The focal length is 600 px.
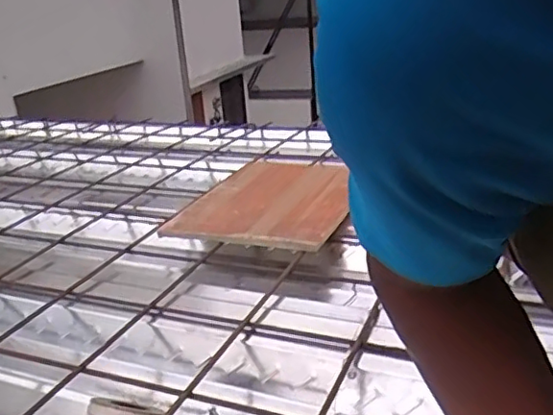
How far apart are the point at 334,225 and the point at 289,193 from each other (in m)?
0.193

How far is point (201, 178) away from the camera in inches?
64.74

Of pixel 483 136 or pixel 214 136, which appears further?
pixel 214 136

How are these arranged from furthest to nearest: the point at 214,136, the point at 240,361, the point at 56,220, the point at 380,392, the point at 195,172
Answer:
the point at 214,136 → the point at 195,172 → the point at 56,220 → the point at 240,361 → the point at 380,392

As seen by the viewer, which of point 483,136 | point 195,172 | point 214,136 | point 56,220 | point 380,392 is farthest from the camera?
point 214,136

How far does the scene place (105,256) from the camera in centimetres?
114.6

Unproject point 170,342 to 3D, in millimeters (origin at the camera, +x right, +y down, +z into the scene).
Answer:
(-147, 186, 825)

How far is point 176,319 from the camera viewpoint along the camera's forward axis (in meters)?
0.851

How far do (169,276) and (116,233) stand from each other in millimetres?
229

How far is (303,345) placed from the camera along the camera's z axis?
0.761 meters

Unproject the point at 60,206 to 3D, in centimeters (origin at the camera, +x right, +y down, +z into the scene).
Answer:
(-47.6, -0.3, 131.2)

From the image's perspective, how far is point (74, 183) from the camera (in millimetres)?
1550

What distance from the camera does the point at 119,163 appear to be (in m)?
1.645

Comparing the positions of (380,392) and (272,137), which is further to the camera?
(272,137)

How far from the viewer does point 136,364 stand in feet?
2.699

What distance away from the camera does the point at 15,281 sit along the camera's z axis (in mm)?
1000

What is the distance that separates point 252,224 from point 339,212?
158 mm

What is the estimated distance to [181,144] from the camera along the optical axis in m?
1.814

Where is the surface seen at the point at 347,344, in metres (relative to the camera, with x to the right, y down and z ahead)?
(0.087, 0.169, 0.745)

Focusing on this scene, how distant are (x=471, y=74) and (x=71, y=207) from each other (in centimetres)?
120.9

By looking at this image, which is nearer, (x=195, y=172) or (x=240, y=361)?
(x=240, y=361)

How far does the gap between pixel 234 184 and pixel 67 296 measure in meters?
0.487

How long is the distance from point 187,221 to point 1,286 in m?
0.337
